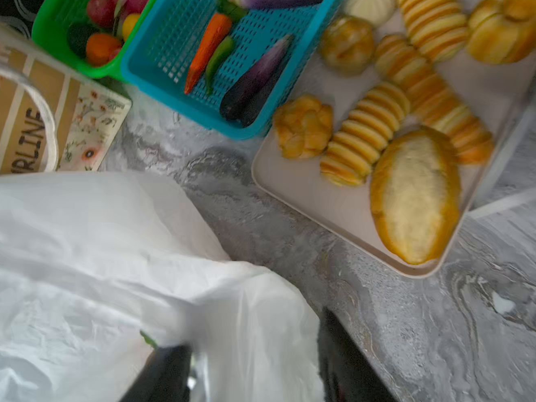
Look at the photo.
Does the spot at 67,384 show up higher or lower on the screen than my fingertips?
In the shot, the spot at 67,384 appears lower than the fingertips.
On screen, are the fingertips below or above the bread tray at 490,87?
In the 2D image, the fingertips are below the bread tray at 490,87.
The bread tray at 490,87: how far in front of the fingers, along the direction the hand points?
Close to 29 centimetres.
